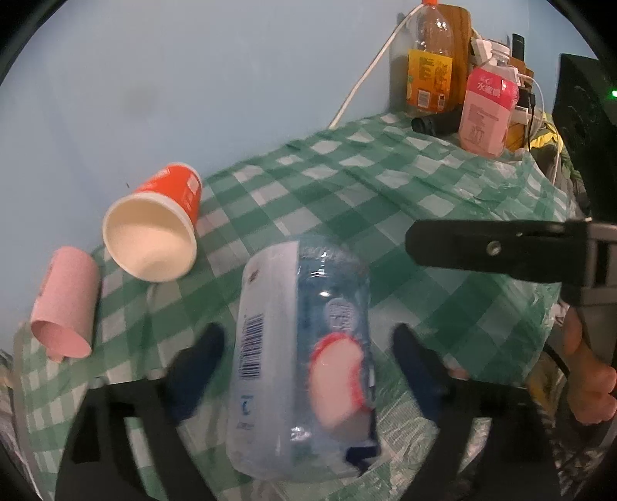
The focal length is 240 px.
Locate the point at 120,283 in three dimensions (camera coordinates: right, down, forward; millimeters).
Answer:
(-197, 26, 193)

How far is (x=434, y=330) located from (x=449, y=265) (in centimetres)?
8.9

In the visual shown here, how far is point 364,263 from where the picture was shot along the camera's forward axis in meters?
0.183

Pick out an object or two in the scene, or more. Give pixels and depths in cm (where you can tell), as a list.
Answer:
- orange drink bottle [430, 65]
- white cable [380, 54]
- green checked tablecloth [385, 200]: 22.5 cm
- pink bottle [485, 111]
- orange paper cup [155, 227]: 19.8 cm
- clear plastic bottle [301, 358]

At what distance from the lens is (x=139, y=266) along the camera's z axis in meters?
0.182

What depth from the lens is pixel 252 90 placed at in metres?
0.248

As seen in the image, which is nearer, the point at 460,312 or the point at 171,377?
the point at 171,377

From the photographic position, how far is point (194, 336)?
15.7cm

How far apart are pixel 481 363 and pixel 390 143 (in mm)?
296

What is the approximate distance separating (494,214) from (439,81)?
0.276 meters

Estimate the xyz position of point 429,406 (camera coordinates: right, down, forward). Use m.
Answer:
(0.044, 0.053, 0.065)

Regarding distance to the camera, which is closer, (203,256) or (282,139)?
(203,256)

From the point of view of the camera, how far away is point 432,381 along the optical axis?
6.7cm

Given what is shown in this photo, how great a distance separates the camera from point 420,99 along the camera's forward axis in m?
0.324

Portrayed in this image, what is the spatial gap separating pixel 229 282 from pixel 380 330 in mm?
121

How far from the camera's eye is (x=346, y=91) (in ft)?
1.044

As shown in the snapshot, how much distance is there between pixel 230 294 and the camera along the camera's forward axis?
177 millimetres

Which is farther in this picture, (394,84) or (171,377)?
(394,84)
